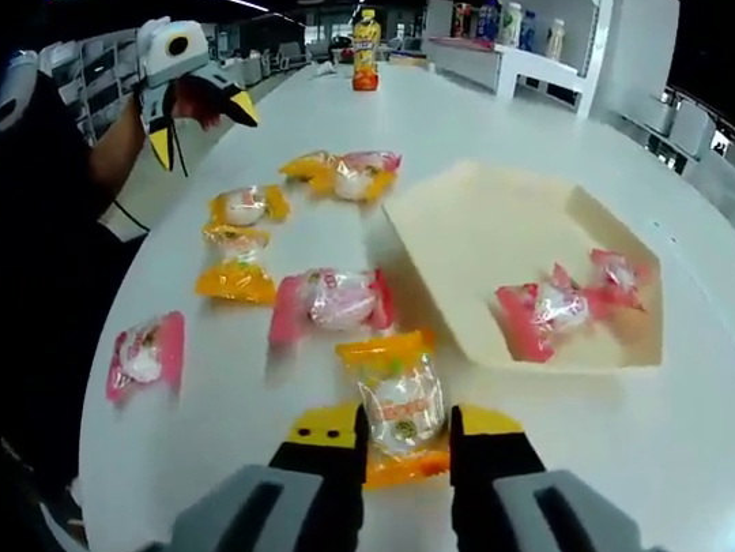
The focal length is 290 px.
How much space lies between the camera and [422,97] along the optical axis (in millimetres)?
562

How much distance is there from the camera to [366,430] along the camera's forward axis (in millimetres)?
95

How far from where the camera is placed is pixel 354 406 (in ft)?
0.33

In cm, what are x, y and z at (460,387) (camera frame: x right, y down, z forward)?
(4.4, 5.5, 12.8)

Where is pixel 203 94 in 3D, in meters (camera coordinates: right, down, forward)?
(-0.198, -0.202, 0.242)

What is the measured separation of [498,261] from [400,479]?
15.1cm

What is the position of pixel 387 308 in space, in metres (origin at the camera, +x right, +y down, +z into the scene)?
(0.010, 0.017, 0.146)

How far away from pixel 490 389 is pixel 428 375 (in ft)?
0.14

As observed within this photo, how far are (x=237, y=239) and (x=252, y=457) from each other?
0.432 ft

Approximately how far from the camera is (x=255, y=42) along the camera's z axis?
3.83 meters

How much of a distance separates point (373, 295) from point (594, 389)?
139mm

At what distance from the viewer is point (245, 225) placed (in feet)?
0.71

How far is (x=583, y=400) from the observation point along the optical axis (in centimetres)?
11.3

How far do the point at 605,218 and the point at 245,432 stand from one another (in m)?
0.30

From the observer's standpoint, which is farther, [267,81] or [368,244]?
[267,81]

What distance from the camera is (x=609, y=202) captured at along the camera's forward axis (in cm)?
25.8

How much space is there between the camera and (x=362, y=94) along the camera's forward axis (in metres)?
0.57

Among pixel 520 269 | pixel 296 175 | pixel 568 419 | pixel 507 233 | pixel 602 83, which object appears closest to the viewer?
pixel 568 419

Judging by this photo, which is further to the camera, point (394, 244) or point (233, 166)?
point (233, 166)

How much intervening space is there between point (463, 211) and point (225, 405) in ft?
0.69

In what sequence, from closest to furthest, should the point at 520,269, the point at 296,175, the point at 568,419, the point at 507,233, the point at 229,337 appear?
the point at 568,419
the point at 229,337
the point at 520,269
the point at 507,233
the point at 296,175

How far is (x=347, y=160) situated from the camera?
26.7 centimetres

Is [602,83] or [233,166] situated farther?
[602,83]
